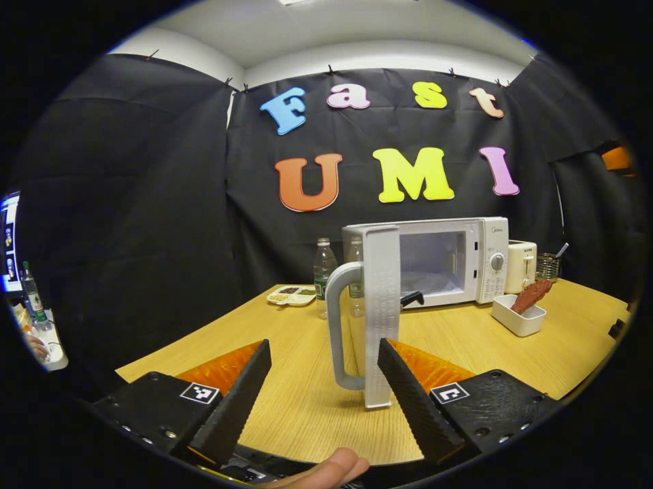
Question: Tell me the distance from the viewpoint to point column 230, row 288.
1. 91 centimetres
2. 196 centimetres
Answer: 1.

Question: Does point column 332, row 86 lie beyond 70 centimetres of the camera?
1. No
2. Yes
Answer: 2.

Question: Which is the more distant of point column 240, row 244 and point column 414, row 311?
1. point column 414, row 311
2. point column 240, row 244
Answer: 2.

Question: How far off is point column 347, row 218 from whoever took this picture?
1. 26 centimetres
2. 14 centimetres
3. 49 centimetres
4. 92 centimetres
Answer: 4.

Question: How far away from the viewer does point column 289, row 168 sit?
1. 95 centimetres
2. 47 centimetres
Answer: 1.

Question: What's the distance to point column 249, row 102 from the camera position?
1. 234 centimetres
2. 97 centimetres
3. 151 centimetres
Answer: 2.

